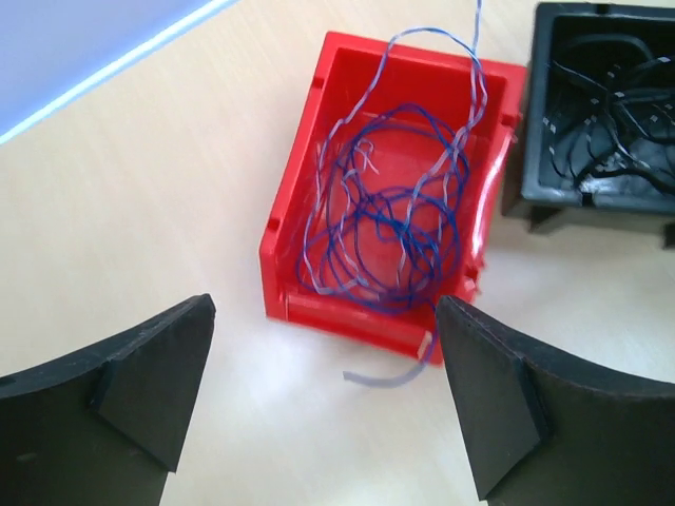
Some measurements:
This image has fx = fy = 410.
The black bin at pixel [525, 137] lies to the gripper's right.
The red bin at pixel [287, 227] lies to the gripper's left.
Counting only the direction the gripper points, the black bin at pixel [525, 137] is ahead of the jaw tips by 11.7 cm.
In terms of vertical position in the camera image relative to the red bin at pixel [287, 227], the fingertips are further down.
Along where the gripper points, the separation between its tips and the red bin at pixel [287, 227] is 9.0 cm.
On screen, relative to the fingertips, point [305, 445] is lower.
